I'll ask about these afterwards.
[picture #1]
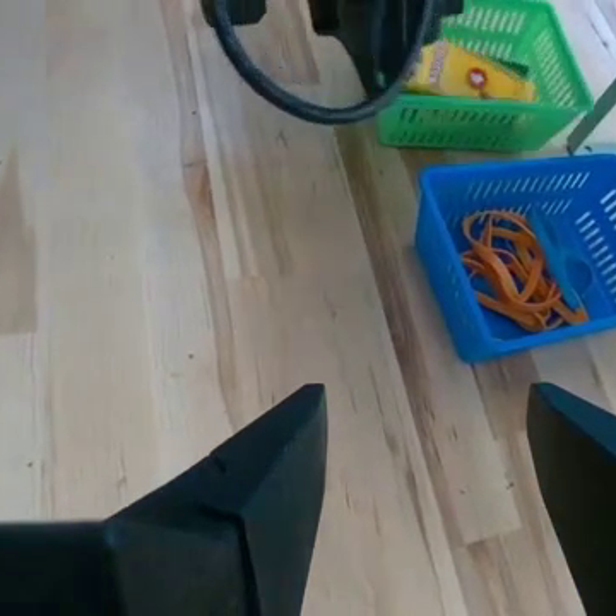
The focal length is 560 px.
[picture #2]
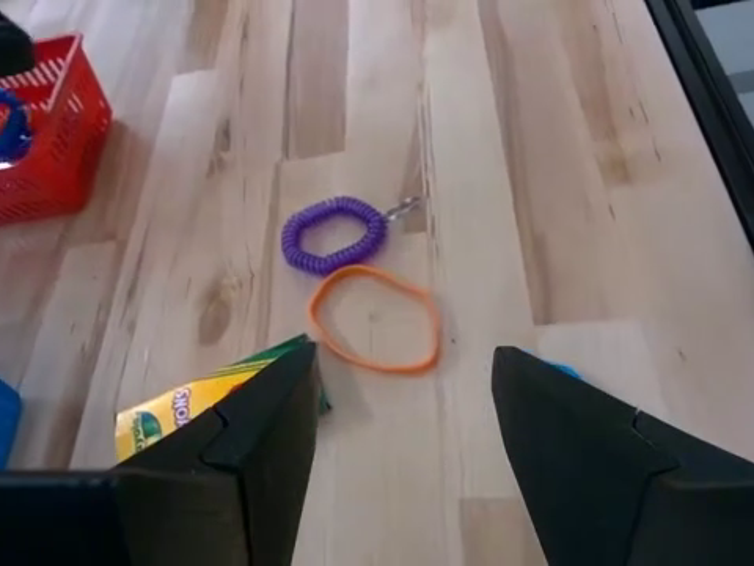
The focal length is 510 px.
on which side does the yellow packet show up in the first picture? right
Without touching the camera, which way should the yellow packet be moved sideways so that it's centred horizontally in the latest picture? right
